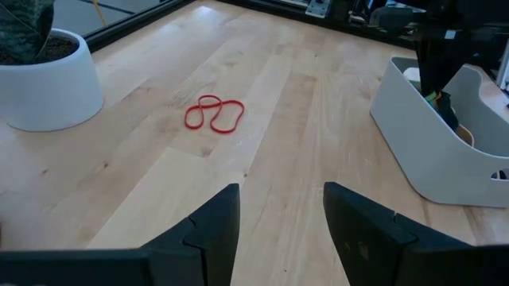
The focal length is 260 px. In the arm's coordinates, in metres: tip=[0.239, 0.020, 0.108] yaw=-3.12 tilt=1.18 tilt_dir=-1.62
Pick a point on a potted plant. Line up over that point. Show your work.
Potted plant: at (50, 86)
Spot straight below the gripper: below the image
Offset right in the image ~ -0.199 m
Offset up in the image ~ 0.149 m
Image right, in the arm's axes = (cos(yaw), sin(yaw)) = (cos(-3.12), sin(-3.12)) = (-1.000, -0.022)
Image up, in the arm's axes = (-sin(yaw), cos(yaw)) = (0.022, -1.000)
Move = offset right * image right + offset up * image up = -0.199 * (-1.000, -0.022) + 0.149 * (0.022, -1.000) = (0.202, -0.145) m
Target = tip + move = (0.239, 0.020) + (0.202, -0.145) = (0.441, -0.125) m
Distance to move = sqrt(0.202**2 + (-0.145)**2) = 0.249 m
Already lined up (within 0.02 m)? 0.249 >= 0.02, so no
